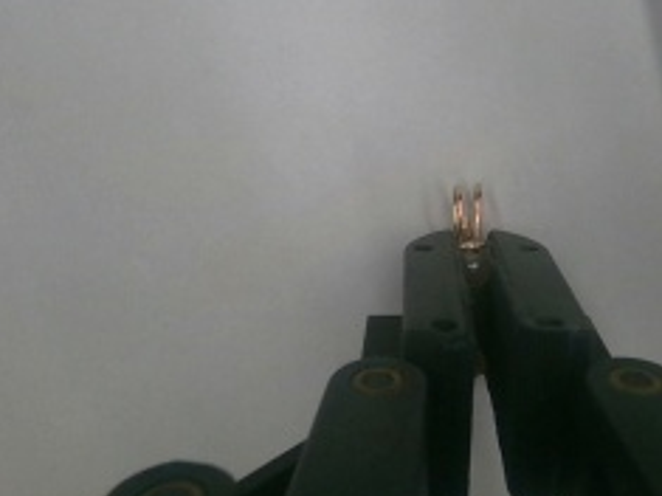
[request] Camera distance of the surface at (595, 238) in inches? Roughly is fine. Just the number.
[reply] 4
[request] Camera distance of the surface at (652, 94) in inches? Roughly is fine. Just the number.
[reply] 4
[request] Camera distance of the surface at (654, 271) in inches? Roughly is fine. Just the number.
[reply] 4
